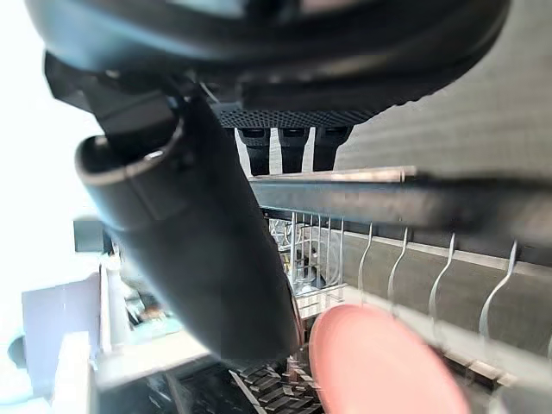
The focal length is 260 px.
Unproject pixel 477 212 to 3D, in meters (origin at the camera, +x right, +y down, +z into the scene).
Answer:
(0.064, 0.001, 0.084)

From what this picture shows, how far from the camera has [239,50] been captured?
4.5 centimetres

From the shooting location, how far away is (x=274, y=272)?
71 mm

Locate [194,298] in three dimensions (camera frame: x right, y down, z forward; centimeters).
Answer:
(-2.0, 2.1, 6.2)

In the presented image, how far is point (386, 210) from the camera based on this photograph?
3.83 inches

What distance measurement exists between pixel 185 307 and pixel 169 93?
0.05 m

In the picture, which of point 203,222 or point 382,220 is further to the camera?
point 382,220

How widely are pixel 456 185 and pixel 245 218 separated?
7.2 cm

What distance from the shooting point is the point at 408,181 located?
0.315ft

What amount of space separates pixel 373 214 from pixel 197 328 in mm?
72

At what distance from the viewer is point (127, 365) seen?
46.9 cm

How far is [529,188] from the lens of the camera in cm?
7.9

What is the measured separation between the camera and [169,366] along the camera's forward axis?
48.0 cm

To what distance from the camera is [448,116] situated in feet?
2.15

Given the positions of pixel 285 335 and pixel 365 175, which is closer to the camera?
pixel 285 335

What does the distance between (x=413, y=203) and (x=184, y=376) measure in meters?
0.52

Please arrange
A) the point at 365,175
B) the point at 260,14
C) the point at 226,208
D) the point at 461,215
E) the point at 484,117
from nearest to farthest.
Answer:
the point at 260,14 → the point at 226,208 → the point at 461,215 → the point at 365,175 → the point at 484,117

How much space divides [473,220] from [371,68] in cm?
6.4

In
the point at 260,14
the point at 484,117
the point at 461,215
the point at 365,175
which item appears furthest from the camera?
the point at 484,117

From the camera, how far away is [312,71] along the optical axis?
0.05 meters

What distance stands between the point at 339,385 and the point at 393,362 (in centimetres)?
9.6

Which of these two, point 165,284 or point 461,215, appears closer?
point 165,284

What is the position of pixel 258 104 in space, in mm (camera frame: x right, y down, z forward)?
(-5, -24, 60)
